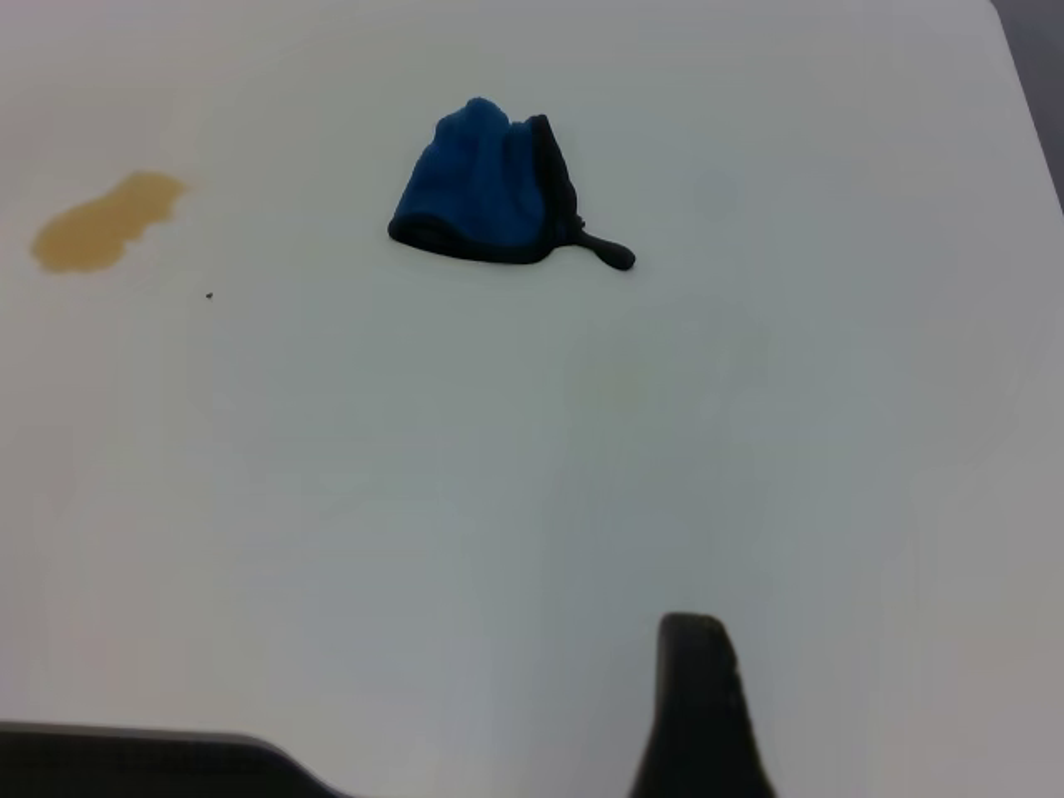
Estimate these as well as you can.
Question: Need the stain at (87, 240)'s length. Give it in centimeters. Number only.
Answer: 9.6

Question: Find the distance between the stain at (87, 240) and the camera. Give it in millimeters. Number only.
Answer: 608

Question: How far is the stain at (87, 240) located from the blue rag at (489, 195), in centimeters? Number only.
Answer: 24.1

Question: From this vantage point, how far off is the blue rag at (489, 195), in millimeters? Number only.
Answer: 620

